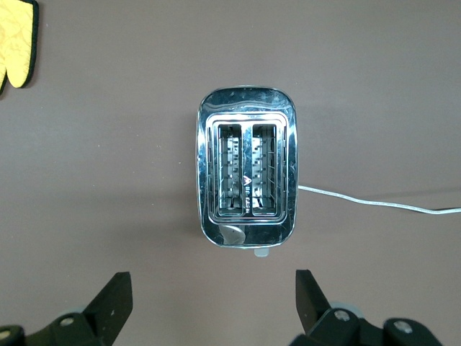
How far must I translate sideways so my jaws align with the toaster located at x=246, y=173? Answer in a sentence.
Answer: The lateral shift required before the jaws line up with the toaster located at x=246, y=173 is 0.035 m to the right.
Robot, how far forward along the tool axis is the toaster located at x=246, y=173 from your fingertips? Answer in a sentence.
Answer: To be level with the toaster located at x=246, y=173, the gripper must still advance 0.267 m.
